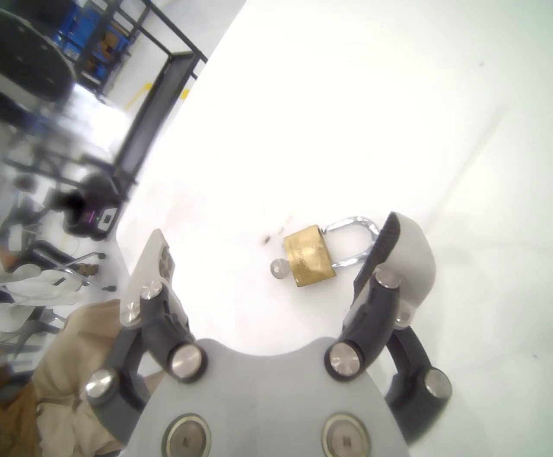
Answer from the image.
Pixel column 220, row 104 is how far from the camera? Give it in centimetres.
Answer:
34.0
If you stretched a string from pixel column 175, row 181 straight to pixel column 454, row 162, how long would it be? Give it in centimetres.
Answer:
37.3
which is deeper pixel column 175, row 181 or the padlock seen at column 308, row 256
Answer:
pixel column 175, row 181
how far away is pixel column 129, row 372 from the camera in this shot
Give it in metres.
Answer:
0.067
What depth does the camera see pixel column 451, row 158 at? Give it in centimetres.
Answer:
14.7
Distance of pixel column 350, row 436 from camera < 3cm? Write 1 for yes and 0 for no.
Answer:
0
